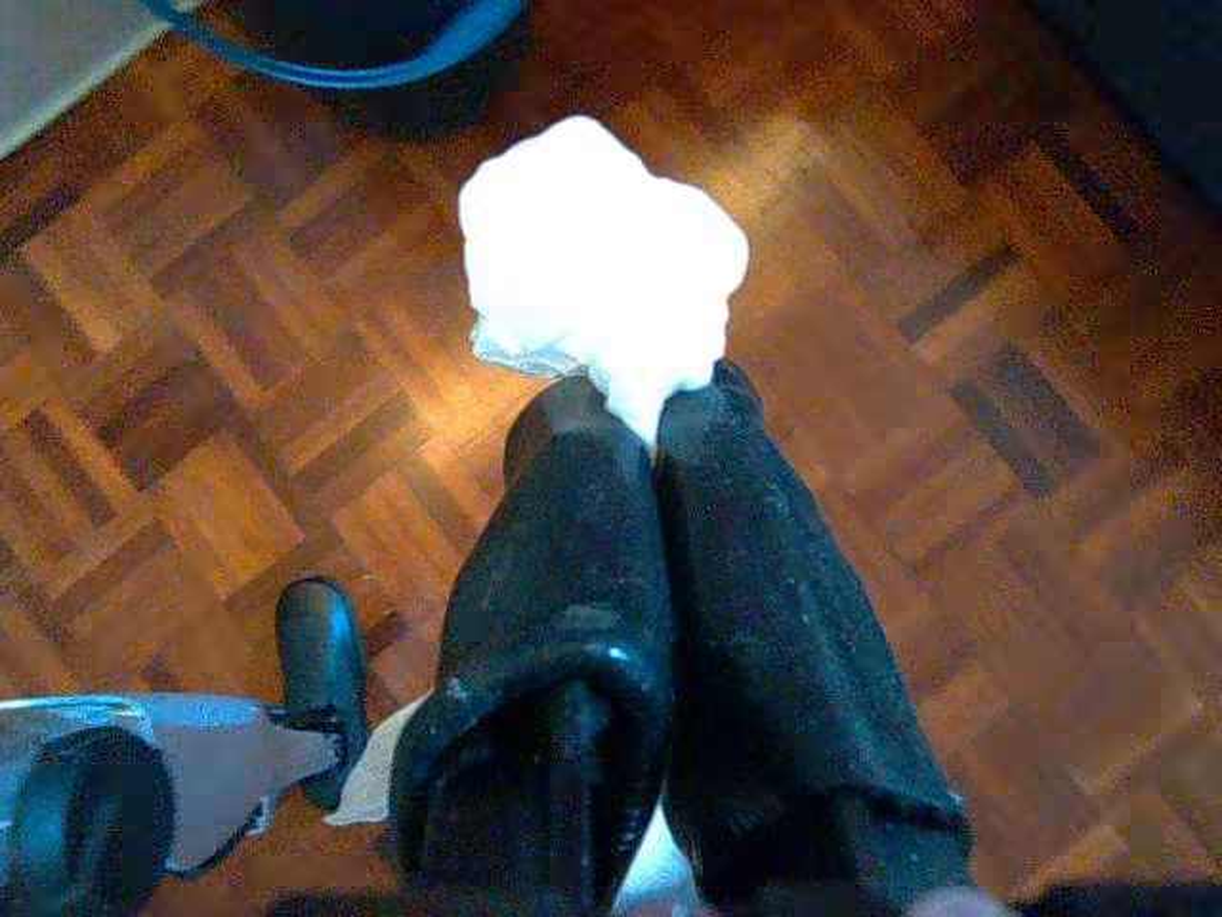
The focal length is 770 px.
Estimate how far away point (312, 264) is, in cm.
69.2
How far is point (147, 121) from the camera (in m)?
0.708
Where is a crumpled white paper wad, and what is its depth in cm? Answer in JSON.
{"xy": [598, 255], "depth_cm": 8.3}
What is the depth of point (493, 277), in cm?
8.2
